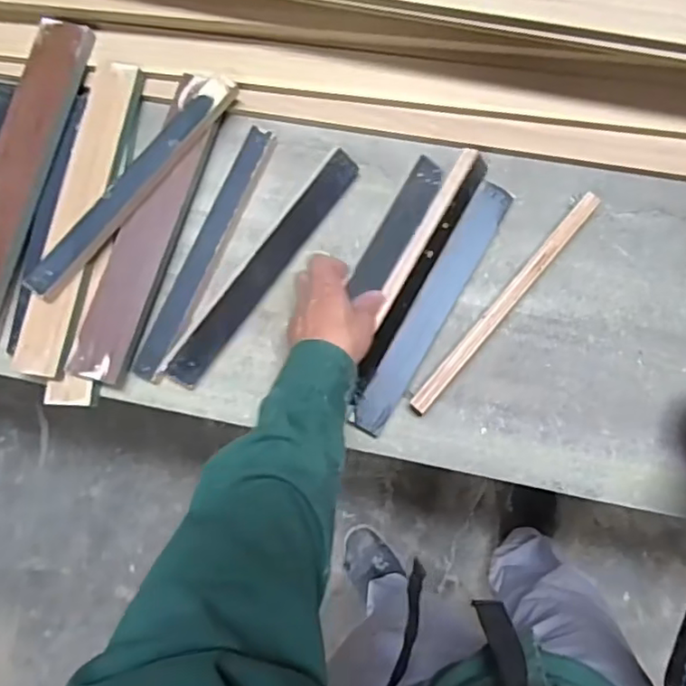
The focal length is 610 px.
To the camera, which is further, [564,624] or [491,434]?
[564,624]

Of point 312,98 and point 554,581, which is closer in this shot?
point 312,98

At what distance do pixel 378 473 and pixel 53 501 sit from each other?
2.248ft

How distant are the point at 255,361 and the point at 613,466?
38.3 centimetres

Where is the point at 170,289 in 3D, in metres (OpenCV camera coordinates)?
(-0.175, -0.056, 0.665)

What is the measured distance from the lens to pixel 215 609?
36.9cm

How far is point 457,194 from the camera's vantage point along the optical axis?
628 millimetres

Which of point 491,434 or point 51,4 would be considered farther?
point 51,4

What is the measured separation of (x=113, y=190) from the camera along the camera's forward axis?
0.663 meters

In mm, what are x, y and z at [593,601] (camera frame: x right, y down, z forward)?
(339, 349, 796)

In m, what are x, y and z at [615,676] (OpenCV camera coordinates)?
(0.267, 0.325, 0.574)

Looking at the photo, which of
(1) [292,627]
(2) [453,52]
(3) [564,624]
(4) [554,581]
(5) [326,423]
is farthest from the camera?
(4) [554,581]

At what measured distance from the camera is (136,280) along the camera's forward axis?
661 millimetres

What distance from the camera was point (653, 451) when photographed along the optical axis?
0.587 m

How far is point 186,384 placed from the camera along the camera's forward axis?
656 mm

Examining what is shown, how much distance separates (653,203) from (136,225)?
55.3 cm

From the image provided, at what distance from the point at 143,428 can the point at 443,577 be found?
70.7 cm

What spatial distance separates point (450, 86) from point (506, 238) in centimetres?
17.7

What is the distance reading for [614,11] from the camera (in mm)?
555

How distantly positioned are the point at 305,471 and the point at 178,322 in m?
0.279

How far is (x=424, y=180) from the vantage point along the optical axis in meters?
0.631

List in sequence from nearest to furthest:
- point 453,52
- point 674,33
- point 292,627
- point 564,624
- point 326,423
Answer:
point 292,627, point 326,423, point 674,33, point 453,52, point 564,624

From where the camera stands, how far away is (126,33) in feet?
2.332
